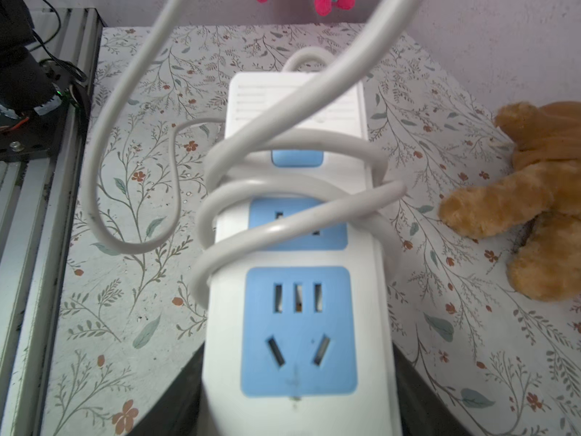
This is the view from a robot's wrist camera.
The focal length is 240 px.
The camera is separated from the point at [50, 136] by 33 centimeters.
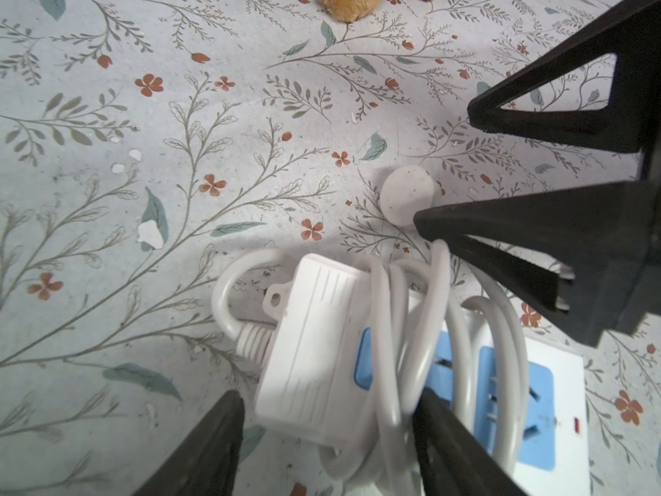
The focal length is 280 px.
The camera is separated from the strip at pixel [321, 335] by 10 centimeters.
